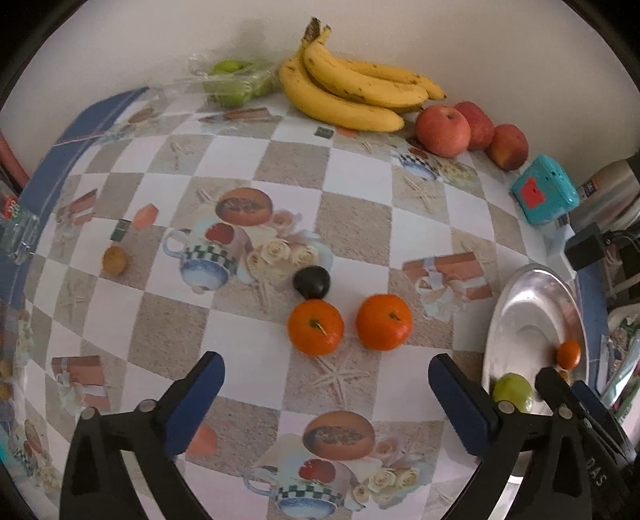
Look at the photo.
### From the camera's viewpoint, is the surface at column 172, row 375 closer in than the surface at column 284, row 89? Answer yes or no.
Yes.

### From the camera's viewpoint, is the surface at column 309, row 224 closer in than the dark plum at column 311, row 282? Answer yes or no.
No.

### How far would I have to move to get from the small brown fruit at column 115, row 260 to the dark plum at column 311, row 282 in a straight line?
~172 millimetres.

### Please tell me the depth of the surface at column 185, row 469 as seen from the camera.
~124 millimetres.

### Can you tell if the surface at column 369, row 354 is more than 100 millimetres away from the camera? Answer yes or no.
Yes.

